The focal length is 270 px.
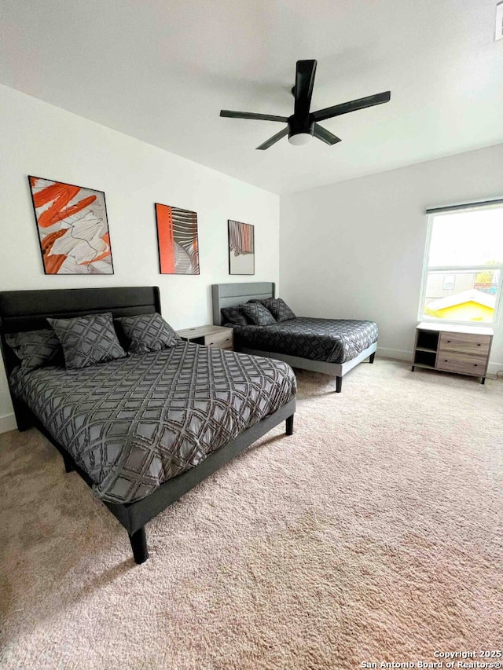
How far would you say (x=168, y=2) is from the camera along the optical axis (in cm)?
151

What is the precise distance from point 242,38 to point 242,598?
3.06 meters

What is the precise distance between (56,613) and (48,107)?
3.48m

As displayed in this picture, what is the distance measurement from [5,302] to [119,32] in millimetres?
2081

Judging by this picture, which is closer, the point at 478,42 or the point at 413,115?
the point at 478,42

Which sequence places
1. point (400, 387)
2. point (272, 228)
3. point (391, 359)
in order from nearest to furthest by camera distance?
point (400, 387)
point (391, 359)
point (272, 228)

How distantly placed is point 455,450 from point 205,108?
3.51m

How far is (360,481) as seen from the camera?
1755 millimetres

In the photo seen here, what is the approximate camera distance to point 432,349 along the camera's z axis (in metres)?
3.63

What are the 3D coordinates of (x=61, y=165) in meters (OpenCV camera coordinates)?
(-1.73, -1.55, 2.47)

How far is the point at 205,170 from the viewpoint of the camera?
3.70 m

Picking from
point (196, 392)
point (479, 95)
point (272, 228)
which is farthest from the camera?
point (272, 228)

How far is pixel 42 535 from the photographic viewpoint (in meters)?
1.41

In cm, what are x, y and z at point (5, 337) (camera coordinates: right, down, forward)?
(-205, 2, 225)

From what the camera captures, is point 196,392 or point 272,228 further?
point 272,228

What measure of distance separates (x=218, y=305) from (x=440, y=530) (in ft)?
10.9

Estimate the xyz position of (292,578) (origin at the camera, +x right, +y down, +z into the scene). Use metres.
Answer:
(0.18, 1.07, 1.19)

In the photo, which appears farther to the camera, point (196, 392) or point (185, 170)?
point (185, 170)

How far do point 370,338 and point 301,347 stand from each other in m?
1.17

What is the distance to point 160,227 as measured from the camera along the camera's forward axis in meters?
3.26

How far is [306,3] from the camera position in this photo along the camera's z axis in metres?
1.53

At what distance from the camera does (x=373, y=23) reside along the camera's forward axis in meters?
1.65

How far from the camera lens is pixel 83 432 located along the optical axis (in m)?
1.30
